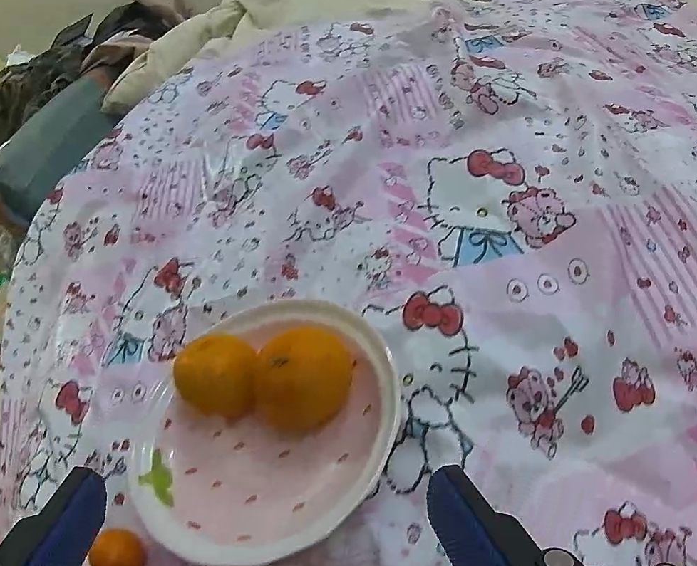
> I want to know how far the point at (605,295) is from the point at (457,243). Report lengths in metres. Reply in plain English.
About 0.12 meters, straight-line.
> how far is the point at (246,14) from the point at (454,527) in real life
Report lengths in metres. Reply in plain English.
Around 1.03 meters.
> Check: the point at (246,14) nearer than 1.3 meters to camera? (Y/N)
Y
